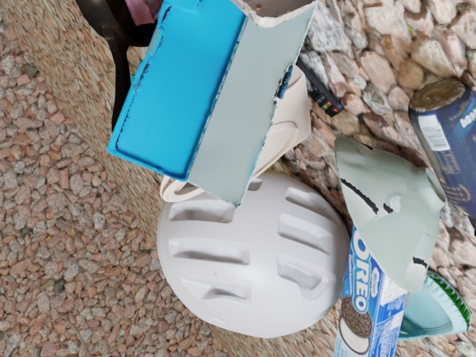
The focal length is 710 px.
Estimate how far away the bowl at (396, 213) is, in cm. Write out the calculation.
Edges: (341, 135), (418, 290)
Real size ≈ 17.3 cm
Apparent size = √((418 − 341)² + (290 − 135)²) = 173 px
Distance = focal length × real size / apparent size = 710 × 17.3 / 173 = 71.0 cm
